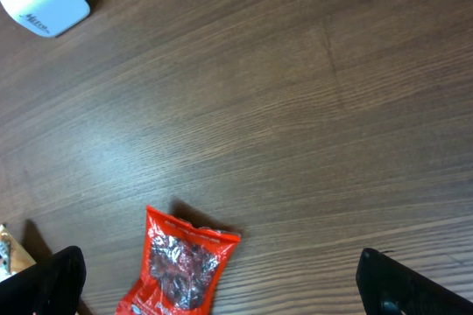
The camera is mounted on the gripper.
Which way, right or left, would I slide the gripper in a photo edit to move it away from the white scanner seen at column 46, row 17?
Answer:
right
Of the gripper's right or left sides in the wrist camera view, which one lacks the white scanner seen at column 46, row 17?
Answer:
right
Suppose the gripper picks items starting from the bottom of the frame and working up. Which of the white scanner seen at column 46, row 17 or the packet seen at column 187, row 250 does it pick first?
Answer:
the packet
